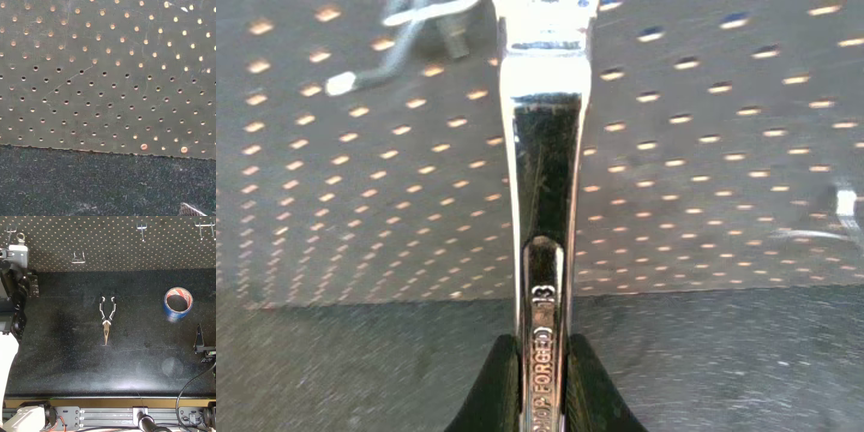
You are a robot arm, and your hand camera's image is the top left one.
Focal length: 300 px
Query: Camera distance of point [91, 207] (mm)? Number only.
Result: 301
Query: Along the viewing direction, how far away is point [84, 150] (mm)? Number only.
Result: 380
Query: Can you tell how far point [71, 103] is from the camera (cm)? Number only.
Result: 35.2
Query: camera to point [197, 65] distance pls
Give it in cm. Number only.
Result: 35.8
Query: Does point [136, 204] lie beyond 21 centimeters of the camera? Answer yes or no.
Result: Yes
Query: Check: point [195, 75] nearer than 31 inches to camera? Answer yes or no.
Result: Yes
